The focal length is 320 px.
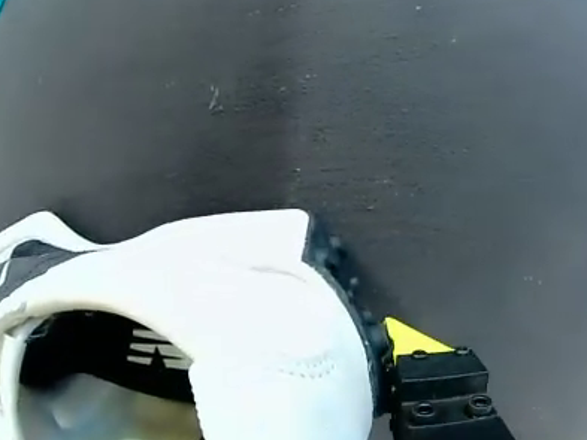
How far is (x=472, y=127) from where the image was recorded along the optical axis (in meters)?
0.134

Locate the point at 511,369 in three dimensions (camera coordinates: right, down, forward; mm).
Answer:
(128, 97, 145)

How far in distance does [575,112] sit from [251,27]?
0.196m

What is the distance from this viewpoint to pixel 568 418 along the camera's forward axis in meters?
0.146

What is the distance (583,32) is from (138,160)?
294 millimetres

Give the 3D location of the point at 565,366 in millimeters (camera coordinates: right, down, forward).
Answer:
(181, 110, 142)

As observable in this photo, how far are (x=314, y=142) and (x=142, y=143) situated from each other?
0.090 meters

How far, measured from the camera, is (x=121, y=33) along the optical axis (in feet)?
0.479

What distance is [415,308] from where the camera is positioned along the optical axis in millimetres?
146

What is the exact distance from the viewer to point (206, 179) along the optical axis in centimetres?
14.8

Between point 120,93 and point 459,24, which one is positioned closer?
point 459,24

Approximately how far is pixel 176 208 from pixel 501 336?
18.9cm

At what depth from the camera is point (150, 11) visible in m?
0.143

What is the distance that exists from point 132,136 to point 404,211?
14.5 centimetres

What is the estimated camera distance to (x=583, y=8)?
4.46 inches

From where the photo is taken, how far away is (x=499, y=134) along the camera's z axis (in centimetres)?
13.3

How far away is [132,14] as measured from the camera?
5.69 inches

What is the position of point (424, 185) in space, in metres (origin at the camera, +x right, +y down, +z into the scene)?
(0.062, -0.016, 0.140)

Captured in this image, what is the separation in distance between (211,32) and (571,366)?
0.315 m
